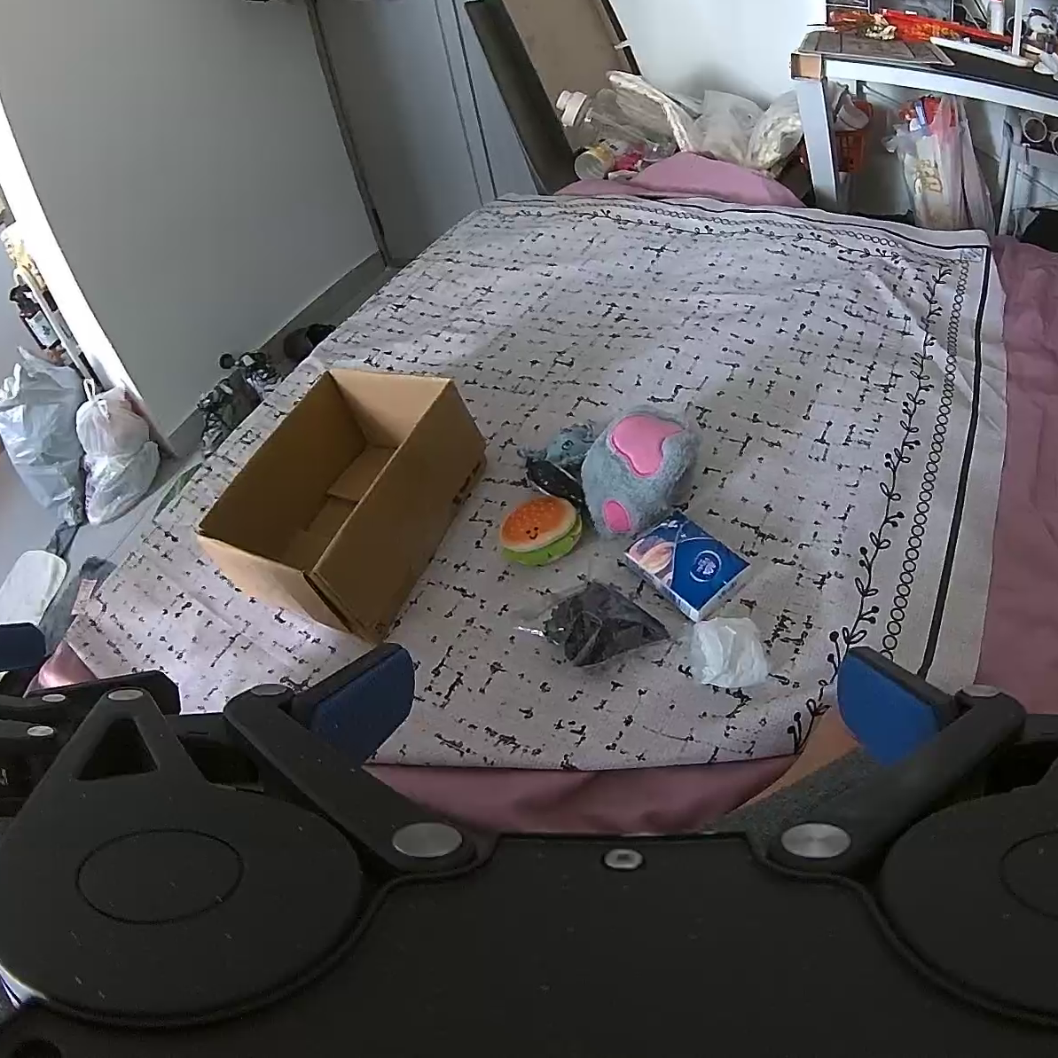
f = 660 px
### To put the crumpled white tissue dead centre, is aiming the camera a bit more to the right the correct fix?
yes

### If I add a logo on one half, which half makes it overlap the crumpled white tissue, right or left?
right

